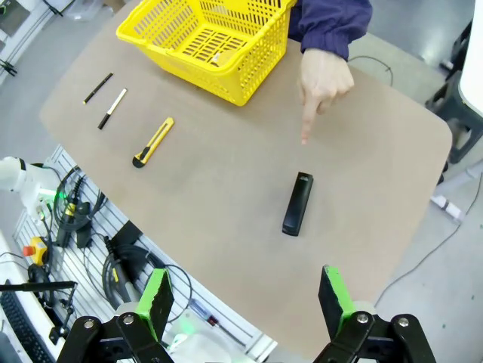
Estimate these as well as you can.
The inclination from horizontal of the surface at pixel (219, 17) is 86°.
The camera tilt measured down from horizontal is 70°.
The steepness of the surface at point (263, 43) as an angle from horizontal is 75°.
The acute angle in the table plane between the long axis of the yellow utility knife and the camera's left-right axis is 49°.
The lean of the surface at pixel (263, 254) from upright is 90°.
